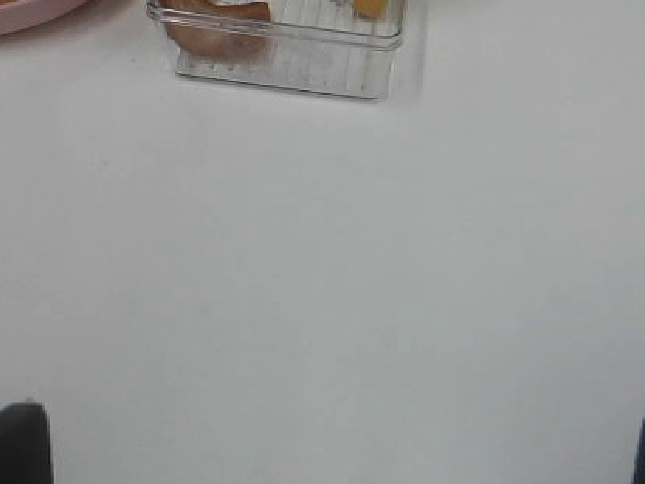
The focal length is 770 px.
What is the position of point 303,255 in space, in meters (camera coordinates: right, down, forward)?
(-0.009, 0.006, 0.378)

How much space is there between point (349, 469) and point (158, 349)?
10.0cm

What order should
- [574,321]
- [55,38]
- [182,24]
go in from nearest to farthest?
[574,321] < [182,24] < [55,38]

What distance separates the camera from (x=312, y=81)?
0.428 m

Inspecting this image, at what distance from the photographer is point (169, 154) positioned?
1.341 ft

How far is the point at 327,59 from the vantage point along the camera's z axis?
41.2cm

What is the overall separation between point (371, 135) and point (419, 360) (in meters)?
0.133

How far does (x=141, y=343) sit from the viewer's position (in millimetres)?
351

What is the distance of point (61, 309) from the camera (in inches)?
14.12

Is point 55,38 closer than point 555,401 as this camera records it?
No

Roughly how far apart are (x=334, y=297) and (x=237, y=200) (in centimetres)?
7.3

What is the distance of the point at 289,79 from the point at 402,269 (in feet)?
0.421

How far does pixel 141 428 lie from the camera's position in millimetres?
329

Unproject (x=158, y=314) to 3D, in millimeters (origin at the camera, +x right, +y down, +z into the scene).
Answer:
(-75, 33, 359)

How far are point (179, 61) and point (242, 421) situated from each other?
20.7 cm

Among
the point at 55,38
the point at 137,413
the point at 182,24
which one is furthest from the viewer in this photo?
the point at 55,38

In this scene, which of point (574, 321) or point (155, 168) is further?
point (155, 168)

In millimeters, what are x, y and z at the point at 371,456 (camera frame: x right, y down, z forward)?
(21, 91, 325)

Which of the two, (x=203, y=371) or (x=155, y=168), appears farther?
(x=155, y=168)

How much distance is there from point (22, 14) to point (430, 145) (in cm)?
23.1

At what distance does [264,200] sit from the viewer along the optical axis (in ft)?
1.296

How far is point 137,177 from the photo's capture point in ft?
1.313

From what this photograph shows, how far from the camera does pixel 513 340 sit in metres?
0.357
